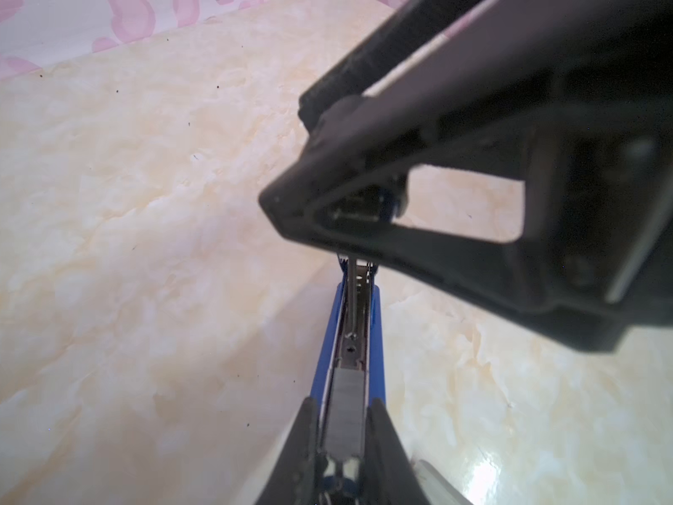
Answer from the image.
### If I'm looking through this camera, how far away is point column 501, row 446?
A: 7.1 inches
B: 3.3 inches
A

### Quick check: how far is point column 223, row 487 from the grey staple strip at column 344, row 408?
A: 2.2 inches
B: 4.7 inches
B

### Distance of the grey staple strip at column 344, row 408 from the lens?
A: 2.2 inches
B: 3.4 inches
B

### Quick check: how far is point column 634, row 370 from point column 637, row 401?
0.9 inches

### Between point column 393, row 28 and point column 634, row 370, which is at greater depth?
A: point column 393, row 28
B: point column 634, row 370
B

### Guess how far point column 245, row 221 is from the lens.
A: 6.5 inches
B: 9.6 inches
B

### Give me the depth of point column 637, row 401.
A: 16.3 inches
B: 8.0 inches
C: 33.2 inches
B

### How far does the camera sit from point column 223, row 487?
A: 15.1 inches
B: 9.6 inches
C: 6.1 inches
C

